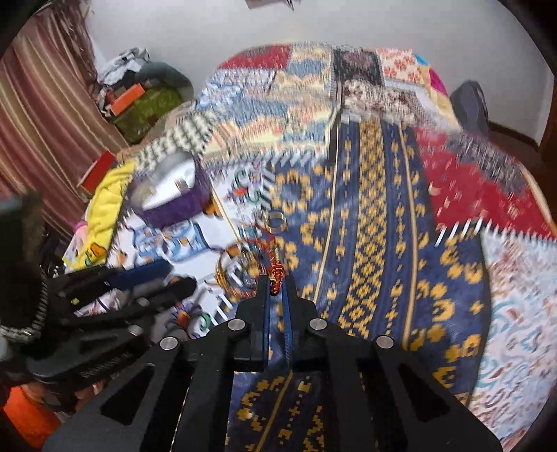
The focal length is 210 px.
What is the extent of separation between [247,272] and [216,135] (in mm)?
203

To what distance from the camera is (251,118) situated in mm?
257

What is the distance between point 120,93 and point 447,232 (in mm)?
1836

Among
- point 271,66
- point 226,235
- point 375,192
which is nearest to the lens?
point 375,192

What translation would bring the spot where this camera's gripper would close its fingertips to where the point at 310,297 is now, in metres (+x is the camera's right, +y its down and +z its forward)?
(0.027, 0.013, 0.021)

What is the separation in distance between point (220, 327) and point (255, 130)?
229mm

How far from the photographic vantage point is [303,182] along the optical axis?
199 mm

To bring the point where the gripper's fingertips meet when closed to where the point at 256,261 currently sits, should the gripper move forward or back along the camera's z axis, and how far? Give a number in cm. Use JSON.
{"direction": "forward", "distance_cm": 4.5}

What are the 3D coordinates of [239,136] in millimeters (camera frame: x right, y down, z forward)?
(-40, -116, 247)

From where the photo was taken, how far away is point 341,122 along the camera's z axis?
211 mm

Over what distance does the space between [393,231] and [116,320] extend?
20.1 centimetres

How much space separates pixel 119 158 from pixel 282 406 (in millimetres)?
1196

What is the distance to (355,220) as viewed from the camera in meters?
0.17

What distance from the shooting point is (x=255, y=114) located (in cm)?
26.1

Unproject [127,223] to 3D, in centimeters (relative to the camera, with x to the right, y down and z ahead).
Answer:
(-19.9, -0.9, 24.8)

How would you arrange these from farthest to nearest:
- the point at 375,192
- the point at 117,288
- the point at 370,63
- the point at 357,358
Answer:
the point at 370,63
the point at 375,192
the point at 117,288
the point at 357,358

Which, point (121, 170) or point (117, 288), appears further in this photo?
point (121, 170)

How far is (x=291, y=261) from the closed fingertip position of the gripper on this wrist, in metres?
0.04

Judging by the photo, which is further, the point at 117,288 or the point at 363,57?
the point at 363,57

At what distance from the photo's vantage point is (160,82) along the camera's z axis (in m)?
1.21

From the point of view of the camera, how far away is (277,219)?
198 millimetres

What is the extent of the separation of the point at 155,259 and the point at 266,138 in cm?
17.4

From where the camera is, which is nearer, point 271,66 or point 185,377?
point 185,377

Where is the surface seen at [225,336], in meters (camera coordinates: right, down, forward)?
(-0.017, 0.040, 0.073)

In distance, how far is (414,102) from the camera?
37.3cm

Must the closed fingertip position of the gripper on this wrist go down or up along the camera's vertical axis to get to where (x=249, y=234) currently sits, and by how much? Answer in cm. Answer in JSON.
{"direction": "up", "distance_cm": 3.2}

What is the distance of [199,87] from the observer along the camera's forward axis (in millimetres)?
1411
